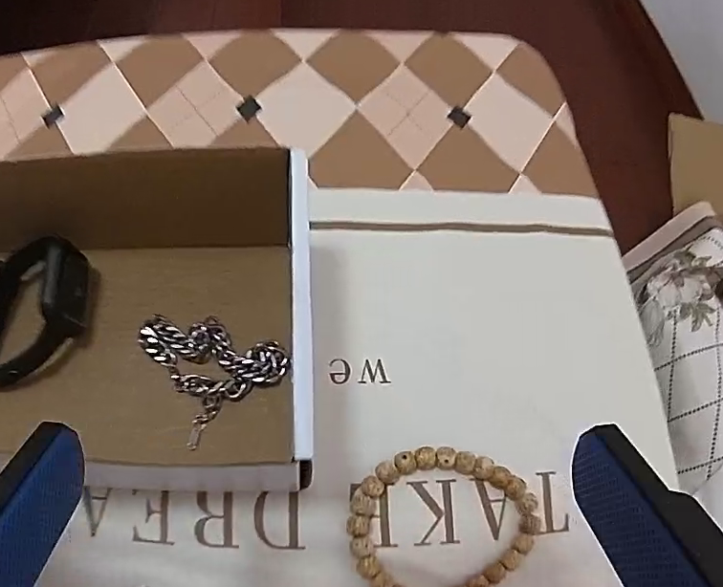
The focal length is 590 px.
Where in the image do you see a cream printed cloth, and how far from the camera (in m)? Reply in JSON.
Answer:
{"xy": [474, 298], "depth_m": 0.284}

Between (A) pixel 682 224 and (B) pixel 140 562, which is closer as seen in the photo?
(B) pixel 140 562

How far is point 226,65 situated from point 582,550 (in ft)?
1.084

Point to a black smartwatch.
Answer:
[30, 308]

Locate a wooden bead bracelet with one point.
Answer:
[441,528]

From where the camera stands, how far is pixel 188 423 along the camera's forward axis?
243 millimetres

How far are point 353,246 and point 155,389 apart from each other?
11.7 cm

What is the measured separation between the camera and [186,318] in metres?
0.263

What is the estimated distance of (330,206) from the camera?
0.299m

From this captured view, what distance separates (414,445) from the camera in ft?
0.823

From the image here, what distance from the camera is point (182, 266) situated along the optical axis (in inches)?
10.78

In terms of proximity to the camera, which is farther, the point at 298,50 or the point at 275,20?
the point at 275,20

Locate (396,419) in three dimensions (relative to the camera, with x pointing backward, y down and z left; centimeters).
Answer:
(-25.5, 5.5, -1.6)

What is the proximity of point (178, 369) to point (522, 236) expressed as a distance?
18.5 centimetres

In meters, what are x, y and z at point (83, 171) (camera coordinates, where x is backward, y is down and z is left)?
(-0.223, -0.050, 0.115)

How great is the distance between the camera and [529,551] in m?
0.232

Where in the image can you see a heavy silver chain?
[211,360]

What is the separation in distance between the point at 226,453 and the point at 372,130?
19.1 centimetres

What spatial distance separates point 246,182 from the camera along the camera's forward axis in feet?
0.787

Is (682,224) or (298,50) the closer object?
(298,50)

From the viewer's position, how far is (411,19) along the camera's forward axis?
1057mm
